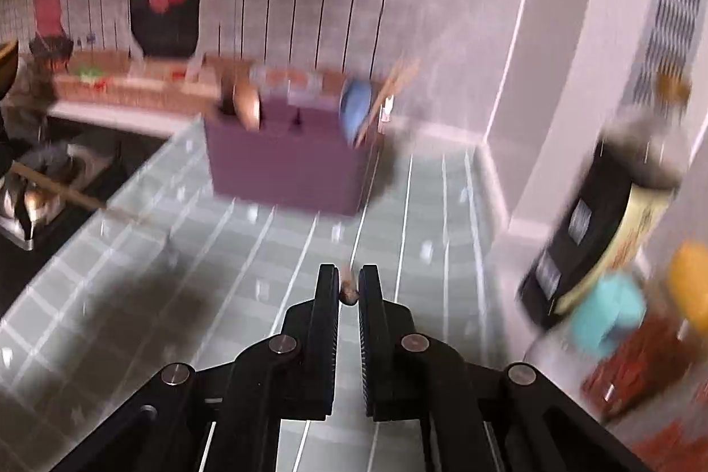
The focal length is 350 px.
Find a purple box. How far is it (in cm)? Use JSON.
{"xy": [298, 169], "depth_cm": 36.9}
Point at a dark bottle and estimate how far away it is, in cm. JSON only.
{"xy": [639, 166], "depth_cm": 19.1}
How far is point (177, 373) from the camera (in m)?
0.063
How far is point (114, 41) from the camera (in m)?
0.516
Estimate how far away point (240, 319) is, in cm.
27.9
